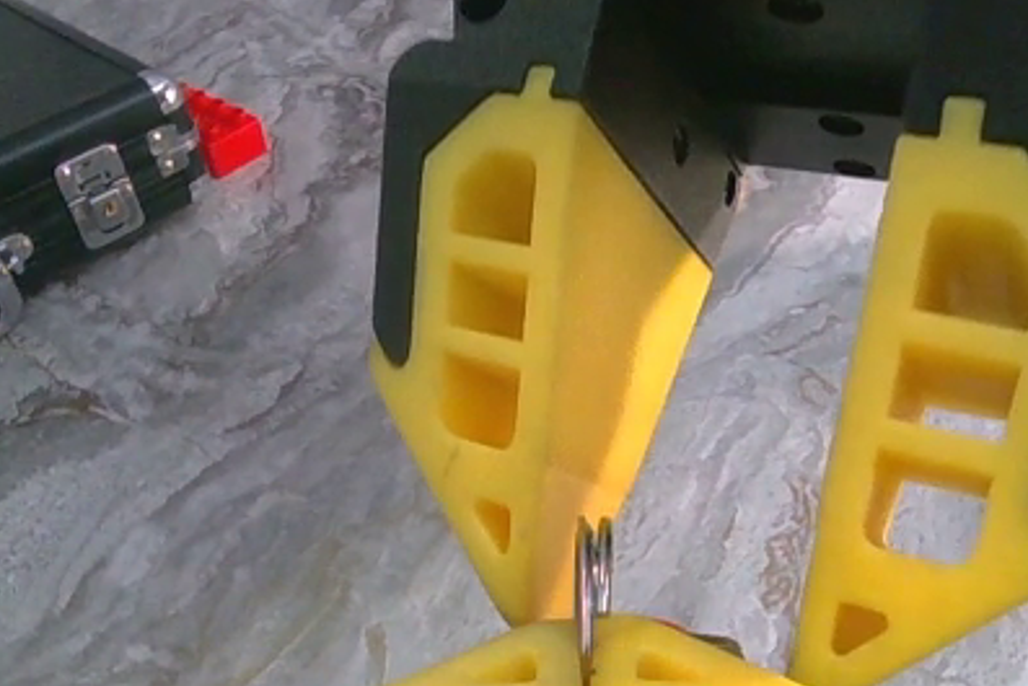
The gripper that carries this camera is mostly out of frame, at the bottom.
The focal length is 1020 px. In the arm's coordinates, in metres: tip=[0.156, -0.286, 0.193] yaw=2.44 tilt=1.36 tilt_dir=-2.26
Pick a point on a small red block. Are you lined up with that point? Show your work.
Small red block: at (231, 133)
Going straight down, the gripper lands: below the picture
Error right in the picture: about -0.177 m
Error up in the picture: about 0.382 m
Picture right, in the arm's axes = (cos(yaw), sin(yaw)) = (cos(2.44), sin(2.44)) = (-0.764, 0.645)
Picture up, in the arm's axes = (-sin(yaw), cos(yaw)) = (-0.645, -0.764)
Move = error right * picture right + error up * picture up = -0.177 * (-0.764, 0.645) + 0.382 * (-0.645, -0.764) = (-0.111, -0.406) m
Goal = tip + move = (0.156, -0.286) + (-0.111, -0.406) = (0.045, -0.692) m
Length of the move = sqrt((-0.111)^2 + (-0.406)^2) = 0.421 m
Lined up (within 0.02 m)? 0.421 >= 0.02, so no
